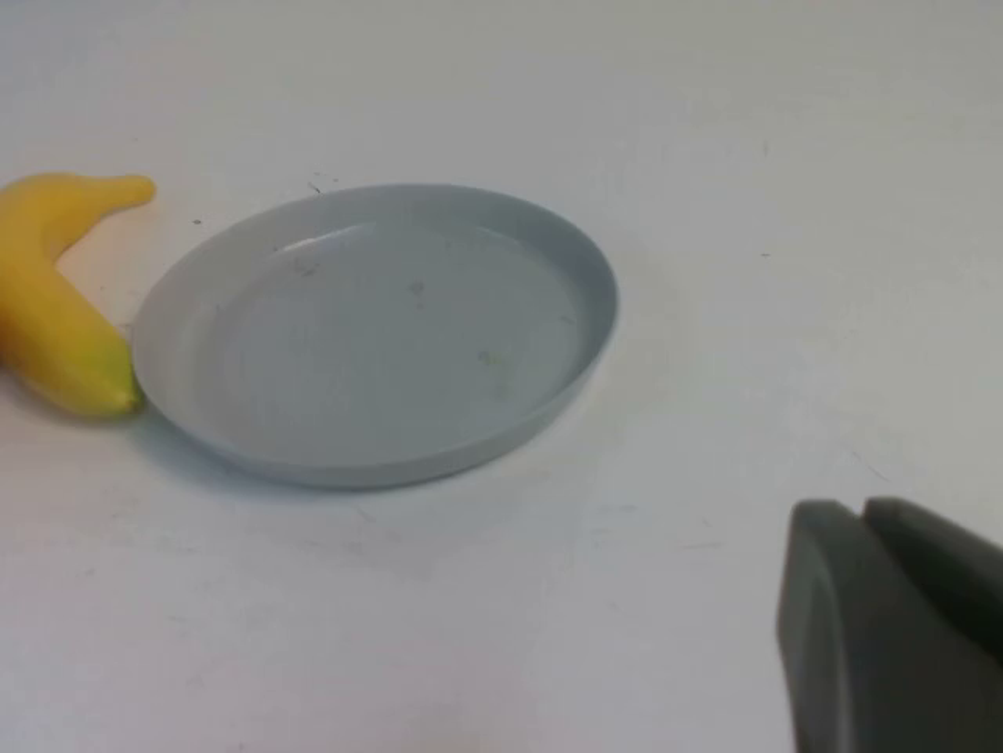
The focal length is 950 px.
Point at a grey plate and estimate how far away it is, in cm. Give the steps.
Pixel: (378, 330)
Edges: (137, 377), (617, 297)
Size in the image = √((617 − 137)² + (377 − 297)²) = 487 px
Actual size ≈ 19.3 cm
Distance = focal length × actual size / size in the image = 950 × 19.3 / 487 = 37.6 cm
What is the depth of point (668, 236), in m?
0.46
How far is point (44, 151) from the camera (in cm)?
54.4
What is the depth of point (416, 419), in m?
0.36
